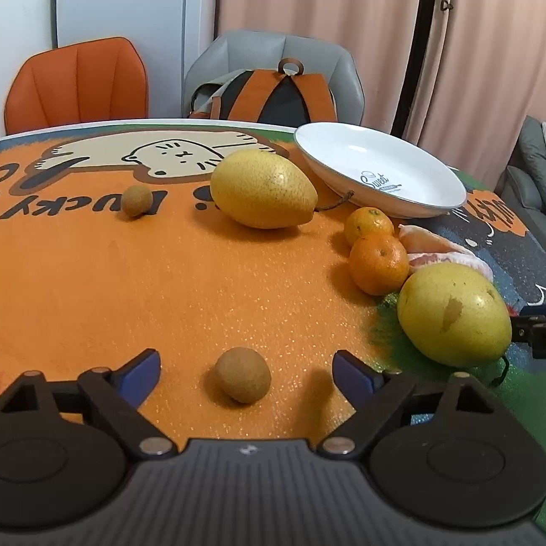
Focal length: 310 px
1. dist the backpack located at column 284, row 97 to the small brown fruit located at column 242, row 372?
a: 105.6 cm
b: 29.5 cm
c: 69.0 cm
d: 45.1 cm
c
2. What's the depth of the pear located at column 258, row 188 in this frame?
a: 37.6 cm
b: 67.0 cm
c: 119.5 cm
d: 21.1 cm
d
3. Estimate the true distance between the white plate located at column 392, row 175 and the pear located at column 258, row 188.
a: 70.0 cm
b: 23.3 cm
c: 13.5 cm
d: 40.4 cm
b
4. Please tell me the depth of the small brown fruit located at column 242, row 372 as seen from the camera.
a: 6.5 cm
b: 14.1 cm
b
